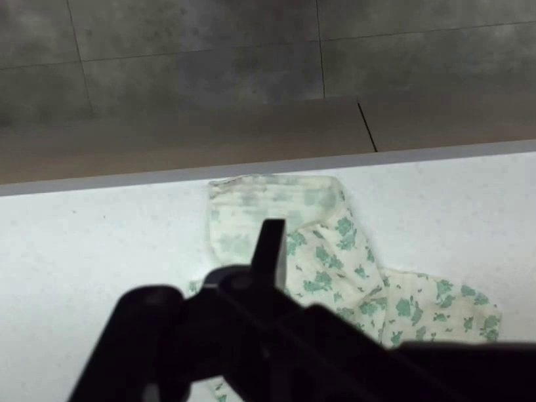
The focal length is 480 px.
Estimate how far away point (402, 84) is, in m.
1.201
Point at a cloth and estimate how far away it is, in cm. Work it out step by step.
Pixel: (402, 307)
Opposite edges: (209, 190), (498, 329)
Span in the image = √((498 − 209)² + (329 − 190)²) = 321 px
Real span ≈ 26.0 cm
Depth = focal length × real span / span in the image = 480 × 26.0 / 321 = 38.9 cm
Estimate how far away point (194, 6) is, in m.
1.163
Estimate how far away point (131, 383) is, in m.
0.083
